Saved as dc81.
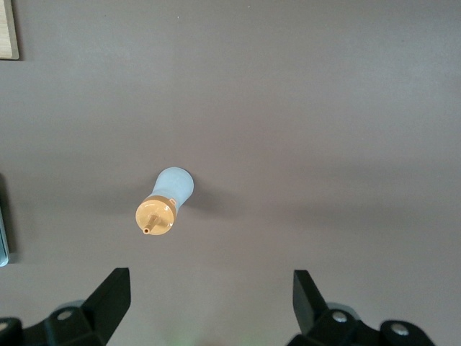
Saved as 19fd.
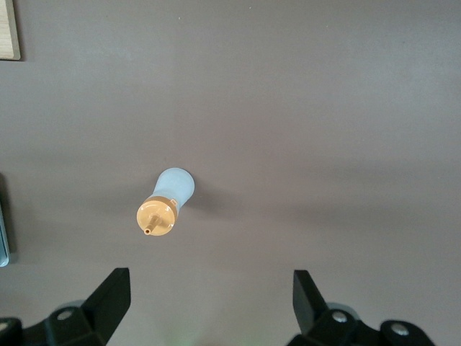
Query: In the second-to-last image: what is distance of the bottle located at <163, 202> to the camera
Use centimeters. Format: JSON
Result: {"estimate_cm": 38}
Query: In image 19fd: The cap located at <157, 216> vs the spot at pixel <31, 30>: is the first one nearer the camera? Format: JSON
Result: {"estimate": true}
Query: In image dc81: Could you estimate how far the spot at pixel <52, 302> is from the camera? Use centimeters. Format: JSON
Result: {"estimate_cm": 62}
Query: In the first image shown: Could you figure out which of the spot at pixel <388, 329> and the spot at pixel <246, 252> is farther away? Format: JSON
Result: {"estimate": "spot at pixel <246, 252>"}
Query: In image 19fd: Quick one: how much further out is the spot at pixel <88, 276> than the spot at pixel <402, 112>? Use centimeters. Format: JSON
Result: {"estimate_cm": 11}
